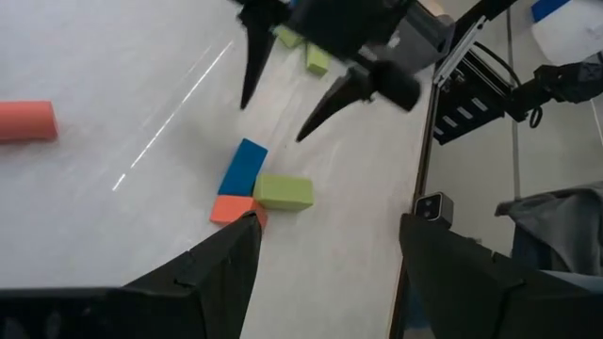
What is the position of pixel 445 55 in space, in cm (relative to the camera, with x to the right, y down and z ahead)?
(27.9, -23.2, 59.9)

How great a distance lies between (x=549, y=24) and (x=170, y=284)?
4.66 meters

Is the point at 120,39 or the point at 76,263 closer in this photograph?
the point at 76,263

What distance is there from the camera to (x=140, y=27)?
1.114 feet

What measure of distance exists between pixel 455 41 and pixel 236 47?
1.528 ft

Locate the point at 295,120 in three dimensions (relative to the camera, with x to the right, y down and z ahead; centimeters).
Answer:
(-1.1, -6.8, 39.8)

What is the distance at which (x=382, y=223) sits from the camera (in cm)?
40.9

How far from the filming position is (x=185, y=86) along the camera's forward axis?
1.117ft

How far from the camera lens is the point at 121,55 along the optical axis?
318 mm

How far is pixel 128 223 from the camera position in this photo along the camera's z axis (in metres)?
0.27

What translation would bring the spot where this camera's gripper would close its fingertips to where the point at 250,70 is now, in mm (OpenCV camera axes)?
(-56, -106, 149)

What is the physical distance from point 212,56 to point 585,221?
1.37 meters

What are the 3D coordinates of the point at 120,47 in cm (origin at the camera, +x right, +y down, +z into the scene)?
(-19.5, -13.2, 32.0)

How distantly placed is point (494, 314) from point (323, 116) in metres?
0.23

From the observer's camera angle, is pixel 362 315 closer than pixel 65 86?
No

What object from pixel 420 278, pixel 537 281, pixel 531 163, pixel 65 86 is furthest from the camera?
pixel 531 163

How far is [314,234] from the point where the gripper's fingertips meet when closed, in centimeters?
24.9

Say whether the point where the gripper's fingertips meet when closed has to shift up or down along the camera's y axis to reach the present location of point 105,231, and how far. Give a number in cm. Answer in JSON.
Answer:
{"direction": "down", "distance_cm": 3.1}

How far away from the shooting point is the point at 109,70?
30.7cm

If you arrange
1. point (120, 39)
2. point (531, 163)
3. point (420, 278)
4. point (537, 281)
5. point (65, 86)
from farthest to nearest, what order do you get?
point (531, 163), point (120, 39), point (65, 86), point (420, 278), point (537, 281)

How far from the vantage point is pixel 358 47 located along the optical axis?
19.3cm

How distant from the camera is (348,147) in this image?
42.7cm

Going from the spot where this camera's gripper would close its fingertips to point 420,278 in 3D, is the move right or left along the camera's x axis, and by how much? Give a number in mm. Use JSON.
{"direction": "right", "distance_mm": 25}

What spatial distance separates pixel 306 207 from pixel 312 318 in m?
0.12

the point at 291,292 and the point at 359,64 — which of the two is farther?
the point at 291,292

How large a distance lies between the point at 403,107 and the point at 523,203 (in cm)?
132.1

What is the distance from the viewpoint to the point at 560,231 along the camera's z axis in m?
1.11
